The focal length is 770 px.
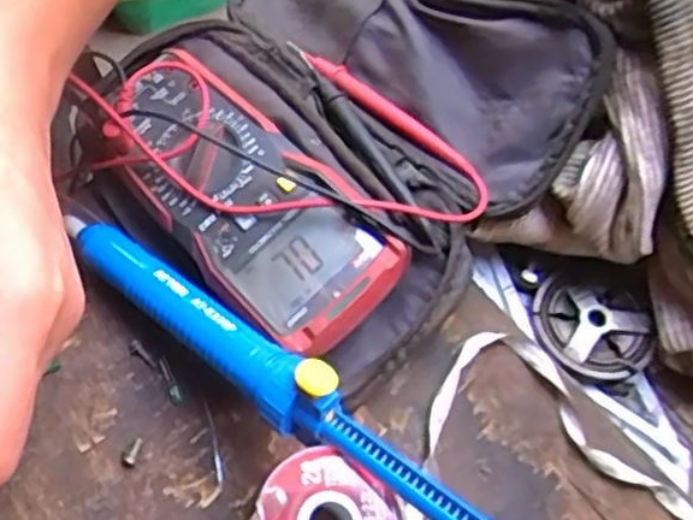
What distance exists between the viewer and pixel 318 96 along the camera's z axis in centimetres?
45.3

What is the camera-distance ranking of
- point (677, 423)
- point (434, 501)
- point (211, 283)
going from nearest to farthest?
point (434, 501), point (211, 283), point (677, 423)

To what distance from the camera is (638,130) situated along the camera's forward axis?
0.39 meters

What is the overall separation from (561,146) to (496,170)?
34 mm

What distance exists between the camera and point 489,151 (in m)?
0.43

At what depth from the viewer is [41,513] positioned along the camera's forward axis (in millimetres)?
379

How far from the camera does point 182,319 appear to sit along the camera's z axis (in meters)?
0.37

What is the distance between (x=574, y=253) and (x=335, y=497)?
0.634ft

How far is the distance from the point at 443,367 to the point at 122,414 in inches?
6.77

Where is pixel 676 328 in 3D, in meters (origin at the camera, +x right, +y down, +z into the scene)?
(0.167, 0.034, 0.423)

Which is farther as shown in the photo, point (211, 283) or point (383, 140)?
point (383, 140)

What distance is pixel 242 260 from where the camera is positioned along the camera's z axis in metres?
0.39

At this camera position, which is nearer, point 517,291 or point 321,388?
point 321,388

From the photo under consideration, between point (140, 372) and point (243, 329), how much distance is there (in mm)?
79

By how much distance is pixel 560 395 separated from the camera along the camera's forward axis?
0.42 m

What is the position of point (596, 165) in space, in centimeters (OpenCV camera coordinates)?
(12.2, -4.8, 39.8)

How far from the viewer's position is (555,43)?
16.36 inches

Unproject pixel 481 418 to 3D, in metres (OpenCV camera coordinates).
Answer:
(0.069, 0.082, 0.422)

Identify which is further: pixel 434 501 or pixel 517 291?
pixel 517 291

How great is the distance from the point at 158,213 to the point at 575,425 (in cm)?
24.1

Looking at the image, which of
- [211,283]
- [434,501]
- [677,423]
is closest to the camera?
[434,501]

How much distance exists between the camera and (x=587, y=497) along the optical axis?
413 millimetres

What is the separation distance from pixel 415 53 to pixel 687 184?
6.23 inches
